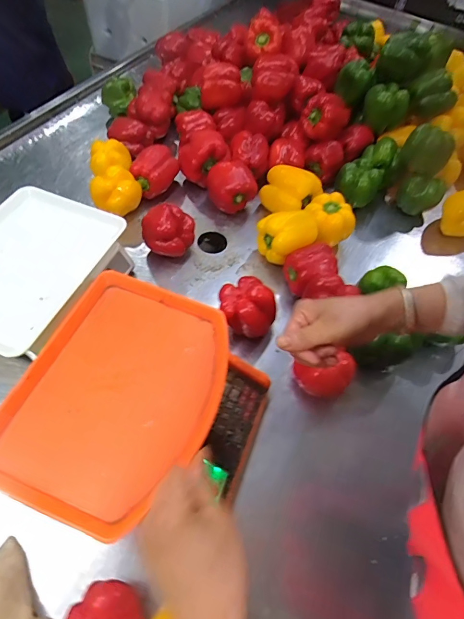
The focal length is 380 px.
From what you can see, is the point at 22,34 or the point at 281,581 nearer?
the point at 281,581

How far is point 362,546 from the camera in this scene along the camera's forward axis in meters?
0.489

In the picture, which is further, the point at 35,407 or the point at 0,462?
the point at 35,407

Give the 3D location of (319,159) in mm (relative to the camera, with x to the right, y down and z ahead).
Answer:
(184, -316, 799)

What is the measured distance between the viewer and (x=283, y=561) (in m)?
0.475

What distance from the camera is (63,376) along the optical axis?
465mm

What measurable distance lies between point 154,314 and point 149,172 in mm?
352

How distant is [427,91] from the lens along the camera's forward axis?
0.753m

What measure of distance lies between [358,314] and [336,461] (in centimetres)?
26.7

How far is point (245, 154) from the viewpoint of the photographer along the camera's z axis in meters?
0.772

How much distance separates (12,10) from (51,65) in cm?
22.0

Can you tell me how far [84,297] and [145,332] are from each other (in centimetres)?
9.6

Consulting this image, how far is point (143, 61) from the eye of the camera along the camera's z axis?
1.048 metres

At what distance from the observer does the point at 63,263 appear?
58.7 centimetres

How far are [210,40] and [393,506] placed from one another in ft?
3.657

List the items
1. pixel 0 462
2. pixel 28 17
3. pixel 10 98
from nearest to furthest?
pixel 0 462
pixel 28 17
pixel 10 98

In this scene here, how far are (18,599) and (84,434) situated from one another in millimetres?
186

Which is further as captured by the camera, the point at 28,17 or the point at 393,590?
the point at 28,17

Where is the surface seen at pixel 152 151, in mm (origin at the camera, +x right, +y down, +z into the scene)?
(-156, -310, 745)

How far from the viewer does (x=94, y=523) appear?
37.1 cm

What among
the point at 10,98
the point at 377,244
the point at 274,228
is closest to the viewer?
the point at 274,228

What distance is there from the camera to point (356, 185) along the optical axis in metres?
0.768

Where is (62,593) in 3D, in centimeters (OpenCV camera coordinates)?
(-19.8, 33.3, 44.4)
